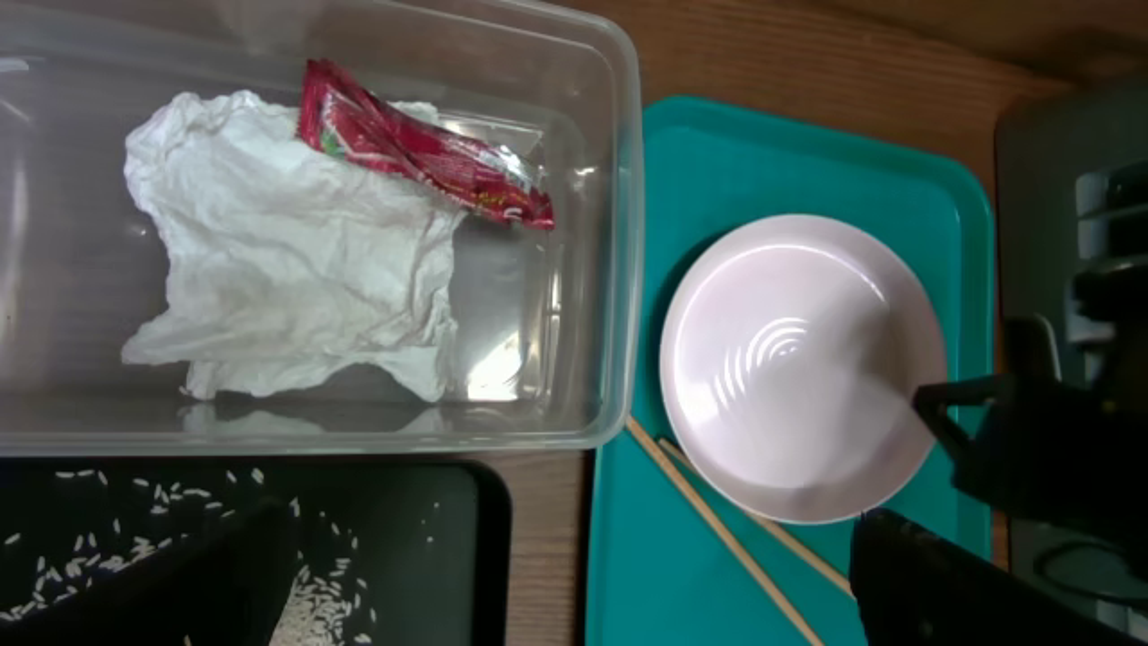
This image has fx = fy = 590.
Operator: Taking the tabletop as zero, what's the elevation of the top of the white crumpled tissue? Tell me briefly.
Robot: It reaches 0.048 meters.
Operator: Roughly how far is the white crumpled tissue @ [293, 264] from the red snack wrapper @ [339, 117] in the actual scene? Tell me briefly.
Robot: Close to 0.075 meters.
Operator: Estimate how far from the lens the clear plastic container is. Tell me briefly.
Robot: Roughly 0.340 meters.
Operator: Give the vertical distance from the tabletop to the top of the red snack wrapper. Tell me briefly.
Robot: It reaches 0.048 meters.
